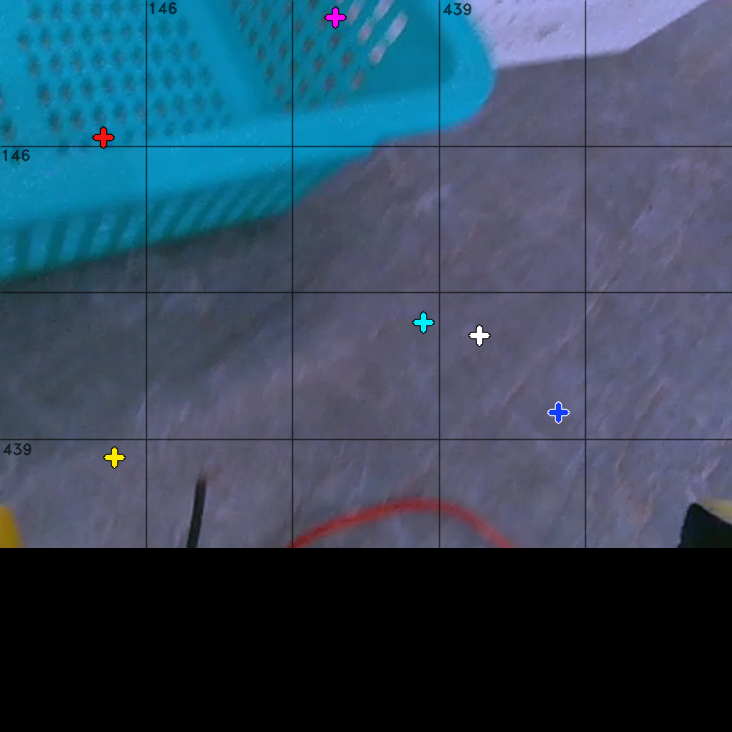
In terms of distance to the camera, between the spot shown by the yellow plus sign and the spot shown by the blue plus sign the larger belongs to the spot shown by the blue plus sign.
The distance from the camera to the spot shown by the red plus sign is 28.8 cm.
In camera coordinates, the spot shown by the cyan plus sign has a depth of 30.6 cm.
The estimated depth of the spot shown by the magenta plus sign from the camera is 27.7 cm.
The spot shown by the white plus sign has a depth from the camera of 31.4 cm.
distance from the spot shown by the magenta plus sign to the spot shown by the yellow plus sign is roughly 18.4 cm
